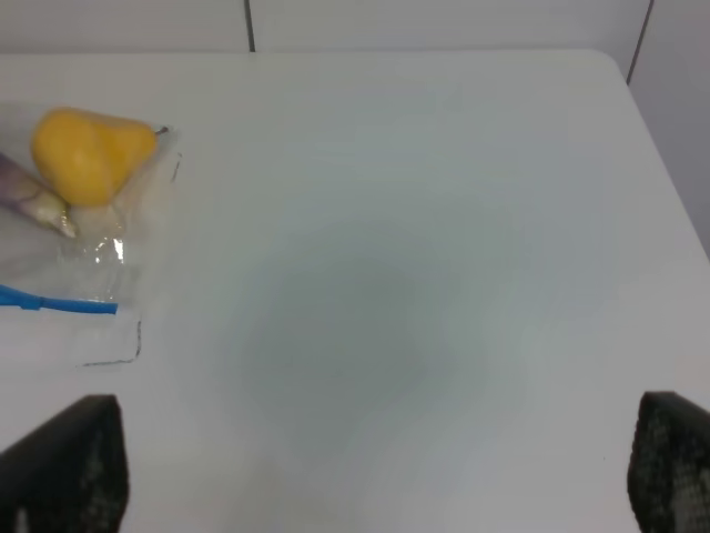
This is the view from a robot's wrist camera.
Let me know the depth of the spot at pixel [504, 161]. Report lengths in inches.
About 23.1in.
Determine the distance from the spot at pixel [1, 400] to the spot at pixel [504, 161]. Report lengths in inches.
Around 16.6in, point to point.
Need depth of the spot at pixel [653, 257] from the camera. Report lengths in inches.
I'd say 20.3in.
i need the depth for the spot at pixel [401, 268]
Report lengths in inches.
19.8in.
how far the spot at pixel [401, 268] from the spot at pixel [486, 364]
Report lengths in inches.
approx 3.9in
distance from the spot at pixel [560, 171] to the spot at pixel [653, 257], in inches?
It comes to 4.3in.
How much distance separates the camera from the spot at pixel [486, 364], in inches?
Estimated at 17.6in.
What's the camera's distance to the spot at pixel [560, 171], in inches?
Around 22.8in.
